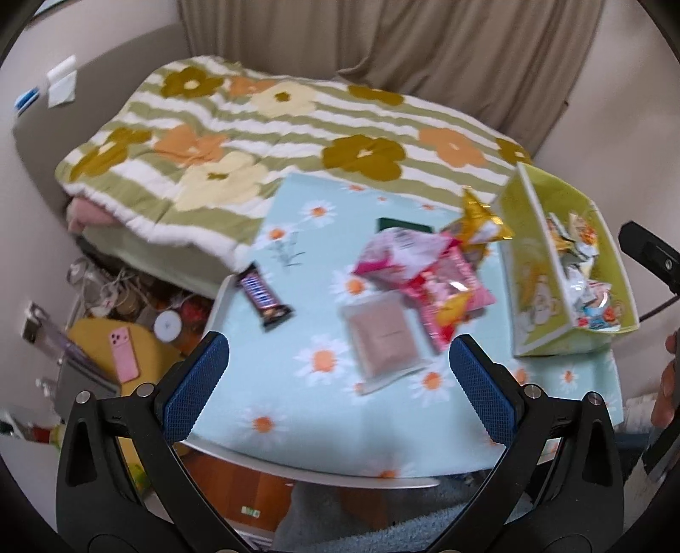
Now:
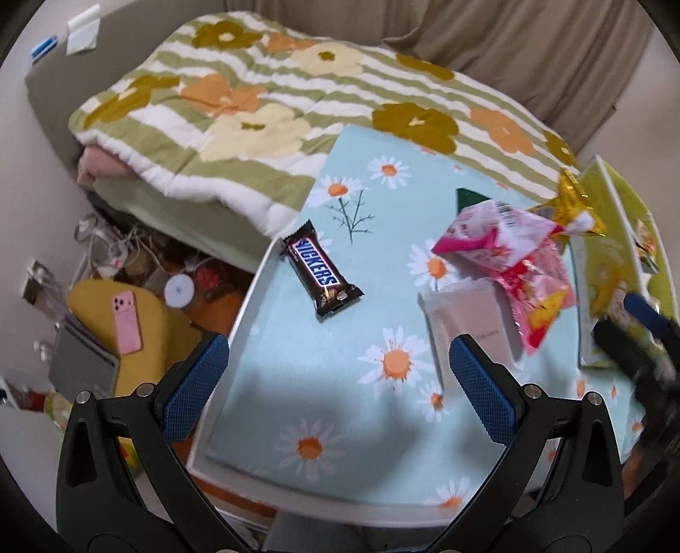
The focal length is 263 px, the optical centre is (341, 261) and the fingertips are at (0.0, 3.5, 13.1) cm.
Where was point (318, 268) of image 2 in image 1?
[261, 295]
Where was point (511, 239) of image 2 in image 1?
[407, 257]
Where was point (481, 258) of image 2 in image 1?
[387, 275]
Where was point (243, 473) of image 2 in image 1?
[218, 445]
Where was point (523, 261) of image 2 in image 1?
[421, 273]
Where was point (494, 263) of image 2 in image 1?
[395, 278]
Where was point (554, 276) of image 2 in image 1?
[457, 281]
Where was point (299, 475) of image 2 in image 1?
[258, 445]
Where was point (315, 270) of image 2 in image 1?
[258, 296]
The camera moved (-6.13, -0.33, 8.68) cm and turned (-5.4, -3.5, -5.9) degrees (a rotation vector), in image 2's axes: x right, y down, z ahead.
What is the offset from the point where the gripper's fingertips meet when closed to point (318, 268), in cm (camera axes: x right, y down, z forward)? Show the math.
In image 1: (261, 295)
Lens distortion: too large to triangulate
Depth ≈ 22.6 cm
Right of the camera = (x − centre x) × depth ÷ focal length = (318 − 341) × 22.6 ÷ 263 = -2.0 cm
Down from the camera = (y − centre y) × depth ÷ focal length = (268 − 261) × 22.6 ÷ 263 = 0.6 cm
From the fingertips = (right, down, depth) − fingertips = (-2.0, 0.6, 22.6) − (0.0, 3.5, 13.1) = (-2.0, -2.9, 9.5) cm
Would closing now pinch that exact spot? no
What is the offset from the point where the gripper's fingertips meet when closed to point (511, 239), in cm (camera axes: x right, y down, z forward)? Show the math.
In image 1: (407, 257)
Lens distortion: too large to triangulate
Depth ≈ 20.7 cm
Right of the camera ≈ 15.9 cm
Down from the camera ≈ -2.0 cm
From the fingertips = (right, down, depth) − fingertips = (15.9, -2.0, 20.7) − (0.0, 3.5, 13.1) = (15.9, -5.5, 7.6) cm
Would closing now pinch that exact spot? no
